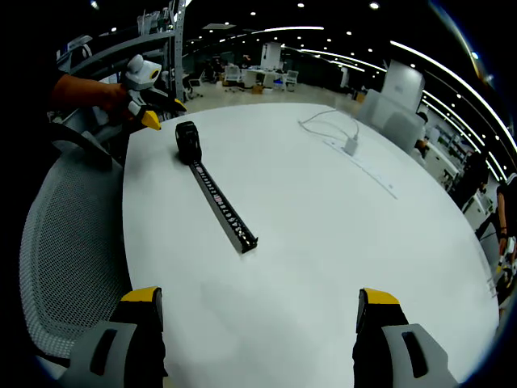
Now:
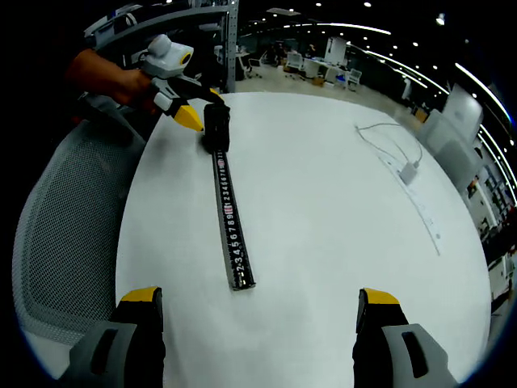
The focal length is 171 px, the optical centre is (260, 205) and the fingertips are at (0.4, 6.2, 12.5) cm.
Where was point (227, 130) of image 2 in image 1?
[197, 143]
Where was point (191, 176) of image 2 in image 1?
[176, 184]
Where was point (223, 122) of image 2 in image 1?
[193, 136]
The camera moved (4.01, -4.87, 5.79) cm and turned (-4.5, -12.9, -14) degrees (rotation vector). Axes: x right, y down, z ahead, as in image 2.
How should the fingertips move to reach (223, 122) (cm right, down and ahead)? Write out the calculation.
Same point in image 1: (193, 136)
Lens distortion: too large to triangulate
Depth by eye ≈ 27.5 cm
Right of the camera ≈ -6.7 cm
Down from the camera ≈ -14.9 cm
From the fingertips = (right, down, depth) - fingertips = (-6.7, -14.9, 27.5) - (0.4, 6.2, 12.5) = (-7.1, -21.1, 15.0) cm
If I closed now, would that point be between the fingertips? no
